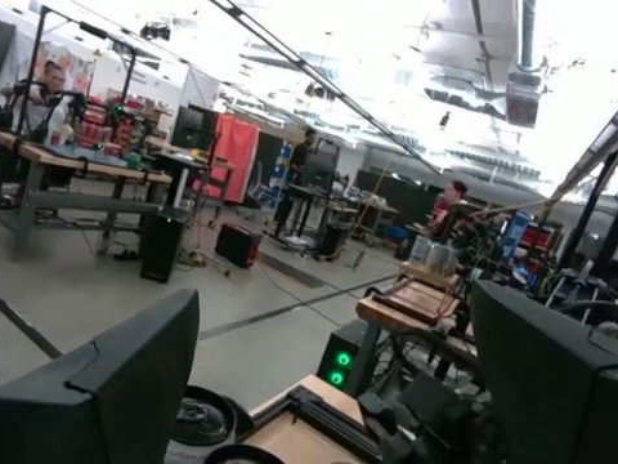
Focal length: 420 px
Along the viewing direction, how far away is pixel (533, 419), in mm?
About 82mm.
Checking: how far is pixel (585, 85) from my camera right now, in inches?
Close to 157.4in.
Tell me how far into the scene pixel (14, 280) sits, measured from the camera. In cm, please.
Somewhere near 266.5cm.
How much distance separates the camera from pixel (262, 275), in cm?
454.5cm or so.
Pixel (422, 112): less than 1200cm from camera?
Yes
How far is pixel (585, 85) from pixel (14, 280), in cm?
It's about 501.0cm.
